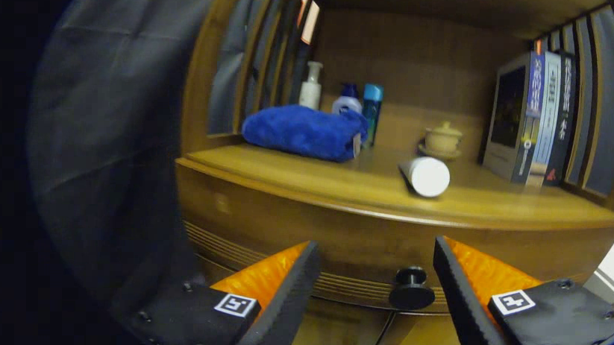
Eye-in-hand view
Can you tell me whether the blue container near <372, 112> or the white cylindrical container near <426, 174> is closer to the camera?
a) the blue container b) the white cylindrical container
b) the white cylindrical container

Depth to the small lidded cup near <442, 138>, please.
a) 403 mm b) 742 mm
a) 403 mm

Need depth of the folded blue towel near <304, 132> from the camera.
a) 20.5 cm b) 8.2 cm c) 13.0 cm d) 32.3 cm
d) 32.3 cm

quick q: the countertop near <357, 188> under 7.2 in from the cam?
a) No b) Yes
a) No

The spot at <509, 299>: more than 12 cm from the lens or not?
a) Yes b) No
b) No

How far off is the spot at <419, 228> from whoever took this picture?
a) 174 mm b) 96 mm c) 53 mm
a) 174 mm

